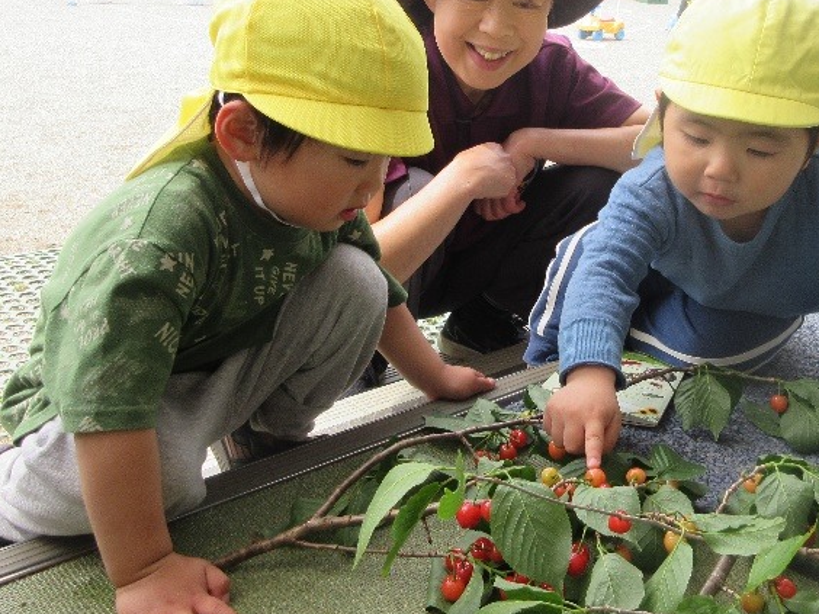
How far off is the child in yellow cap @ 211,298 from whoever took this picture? 105cm
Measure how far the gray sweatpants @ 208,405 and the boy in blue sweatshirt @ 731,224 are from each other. 55cm
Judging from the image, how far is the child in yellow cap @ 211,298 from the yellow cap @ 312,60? 22cm
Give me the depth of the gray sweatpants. 109cm
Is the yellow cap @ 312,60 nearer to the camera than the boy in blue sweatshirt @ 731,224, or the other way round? the yellow cap
